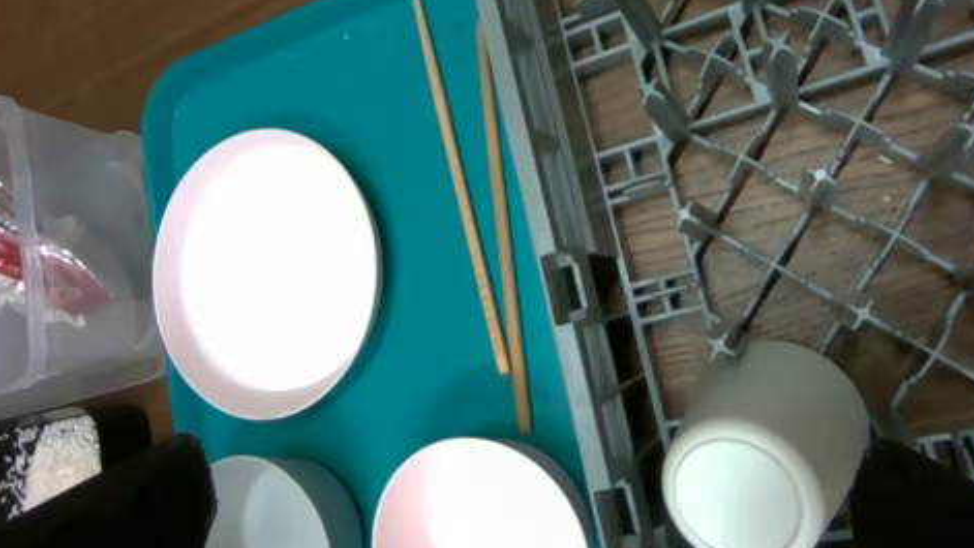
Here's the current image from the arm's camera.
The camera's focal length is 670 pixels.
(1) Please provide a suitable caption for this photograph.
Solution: Pale dishes and a pair of slender sticks lie on a teal tray beside a grey plastic rack.
(2) does the gripper need to shift left to line up with the small white cup at (764,466)
Solution: No
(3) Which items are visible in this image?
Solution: The image shows a teal tray, two thin wooden sticks, several white or pale cups and dishes, a grey rack, a translucent plastic container, and a wooden surface.
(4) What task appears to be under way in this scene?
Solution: The task appears to be moving dishes between the tray and the rack, although the direction of transfer is not clear.
